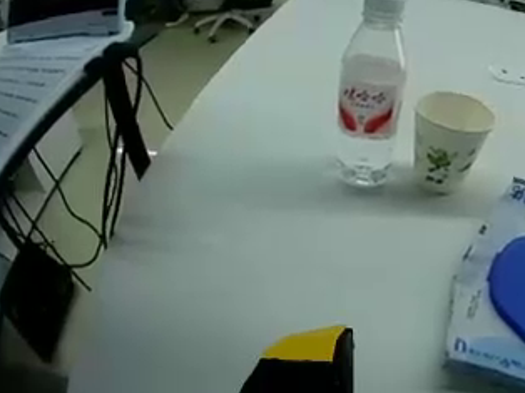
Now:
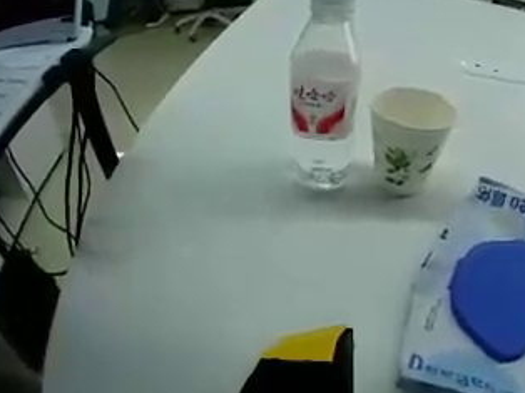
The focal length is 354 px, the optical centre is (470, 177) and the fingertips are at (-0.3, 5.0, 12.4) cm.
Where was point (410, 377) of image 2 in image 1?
[456, 358]
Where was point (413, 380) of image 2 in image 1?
[459, 361]
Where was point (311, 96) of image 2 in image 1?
[362, 97]
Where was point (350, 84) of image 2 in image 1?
[396, 87]
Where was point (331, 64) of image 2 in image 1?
[379, 68]
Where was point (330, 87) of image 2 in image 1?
[379, 90]
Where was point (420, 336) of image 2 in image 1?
[462, 322]
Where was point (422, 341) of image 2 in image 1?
[464, 327]
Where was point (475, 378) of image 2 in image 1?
[515, 361]
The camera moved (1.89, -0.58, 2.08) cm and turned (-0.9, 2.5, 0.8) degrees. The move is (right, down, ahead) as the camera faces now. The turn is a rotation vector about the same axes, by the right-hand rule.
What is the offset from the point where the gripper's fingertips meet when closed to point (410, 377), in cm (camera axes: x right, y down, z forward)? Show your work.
In image 1: (456, 358)
Lens distortion: too large to triangulate
Depth ≈ 17.6 cm
Right of the camera ≈ -3.4 cm
Down from the camera ≈ 11.4 cm
From the fingertips = (right, down, depth) - fingertips = (-3.4, 11.4, 17.6) - (-0.3, 5.0, 12.4) = (-3.1, 6.4, 5.2) cm
Would closing now pinch that exact spot? no
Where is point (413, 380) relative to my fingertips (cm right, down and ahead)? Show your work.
In image 1: (459, 361)
Lens distortion: too large to triangulate
Depth ≈ 17.5 cm
Right of the camera ≈ -3.2 cm
Down from the camera ≈ 11.5 cm
From the fingertips = (right, down, depth) - fingertips = (-3.2, 11.5, 17.5) - (-0.3, 5.0, 12.4) = (-2.9, 6.5, 5.1) cm
Would closing now pinch that exact spot? no
